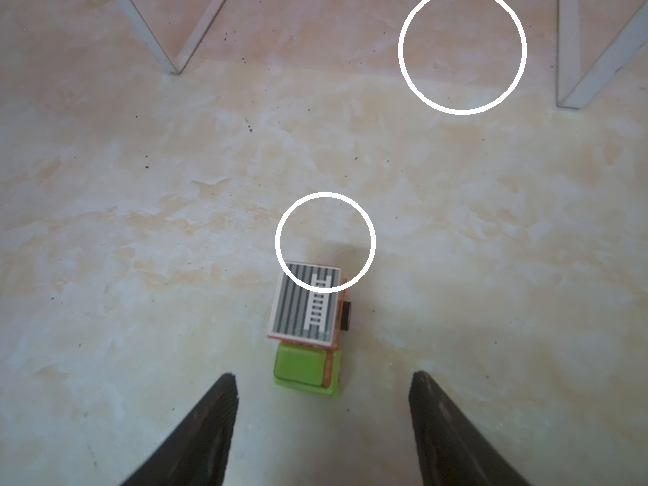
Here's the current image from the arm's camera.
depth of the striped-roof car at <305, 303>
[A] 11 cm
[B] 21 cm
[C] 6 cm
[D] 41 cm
[A]
